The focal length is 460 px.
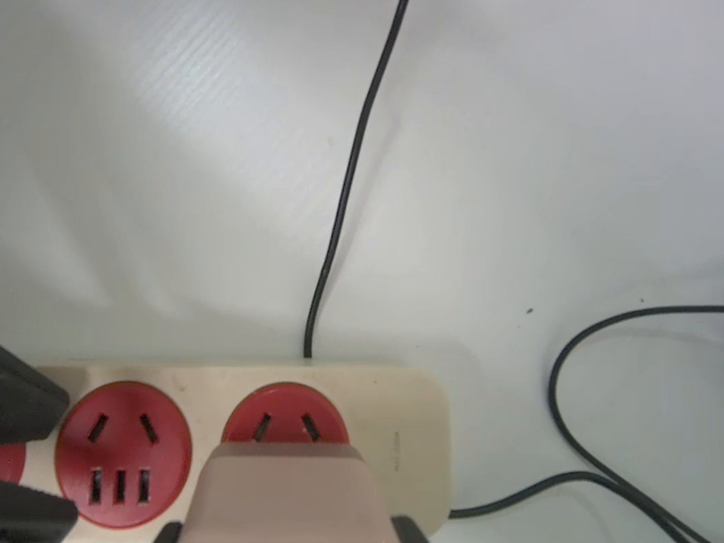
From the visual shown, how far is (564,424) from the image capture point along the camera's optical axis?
182 mm

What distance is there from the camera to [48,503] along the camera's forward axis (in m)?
0.085

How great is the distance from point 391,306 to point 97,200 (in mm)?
111

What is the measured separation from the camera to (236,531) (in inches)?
2.84

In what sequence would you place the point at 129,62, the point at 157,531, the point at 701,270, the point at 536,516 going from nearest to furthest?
the point at 157,531 → the point at 129,62 → the point at 536,516 → the point at 701,270

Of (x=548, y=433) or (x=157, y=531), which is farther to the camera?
(x=548, y=433)

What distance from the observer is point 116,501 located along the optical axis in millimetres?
115

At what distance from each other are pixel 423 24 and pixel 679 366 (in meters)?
0.159

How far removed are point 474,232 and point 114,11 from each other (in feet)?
0.507

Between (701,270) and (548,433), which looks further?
(701,270)

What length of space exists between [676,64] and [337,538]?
22.8 cm

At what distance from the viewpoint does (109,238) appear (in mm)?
148

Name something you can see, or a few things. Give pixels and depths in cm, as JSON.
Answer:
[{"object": "pink plug", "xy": [279, 523], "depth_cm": 7.6}, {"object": "end socket", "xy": [283, 414], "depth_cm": 12.7}, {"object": "strip", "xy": [408, 440], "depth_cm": 13.8}]

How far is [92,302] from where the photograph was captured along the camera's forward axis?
0.144m

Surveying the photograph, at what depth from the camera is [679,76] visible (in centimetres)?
21.7

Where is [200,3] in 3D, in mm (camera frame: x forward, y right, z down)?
(166, -61, -94)

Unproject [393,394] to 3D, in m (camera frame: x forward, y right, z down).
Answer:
(0.139, 0.008, 0.034)

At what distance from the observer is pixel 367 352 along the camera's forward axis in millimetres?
168
